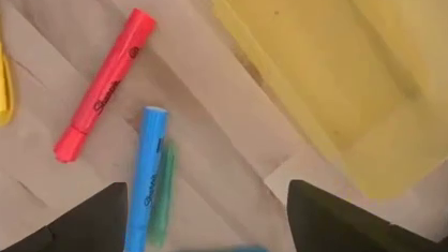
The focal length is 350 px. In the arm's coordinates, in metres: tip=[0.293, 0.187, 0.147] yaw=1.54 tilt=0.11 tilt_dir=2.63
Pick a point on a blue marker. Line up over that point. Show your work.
Blue marker: pixel (145, 179)
Where the gripper would land: (180, 106)
Offset right in the picture ≈ -0.026 m
Offset up in the picture ≈ -0.052 m
Picture right, in the arm's axes = (cos(yaw), sin(yaw)) = (cos(1.54), sin(1.54)) = (0.031, 1.000)
Picture up, in the arm's axes = (-sin(yaw), cos(yaw)) = (-1.000, 0.031)
Move = offset right * picture right + offset up * picture up = -0.026 * (0.031, 1.000) + (-0.052) * (-1.000, 0.031) = (0.051, -0.028) m
New position = tip + move = (0.293, 0.187) + (0.051, -0.028) = (0.344, 0.159) m
Distance to move = sqrt(0.051^2 + (-0.028)^2) = 0.058 m
Lined up before moving (within 0.02 m)? 0.058 >= 0.02, so no
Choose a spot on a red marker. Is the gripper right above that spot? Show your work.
Red marker: pixel (105, 85)
Where the gripper would land: (180, 106)
Offset right in the picture ≈ -0.053 m
Offset up in the picture ≈ 0.018 m
Picture right, in the arm's axes = (cos(yaw), sin(yaw)) = (cos(1.54), sin(1.54)) = (0.031, 1.000)
Picture up, in the arm's axes = (-sin(yaw), cos(yaw)) = (-1.000, 0.031)
Move = offset right * picture right + offset up * picture up = -0.053 * (0.031, 1.000) + 0.018 * (-1.000, 0.031) = (-0.020, -0.052) m
New position = tip + move = (0.293, 0.187) + (-0.020, -0.052) = (0.273, 0.135) m
Distance to move = sqrt((-0.020)^2 + (-0.052)^2) = 0.056 m
Lined up (within 0.02 m)? 0.056 >= 0.02, so no
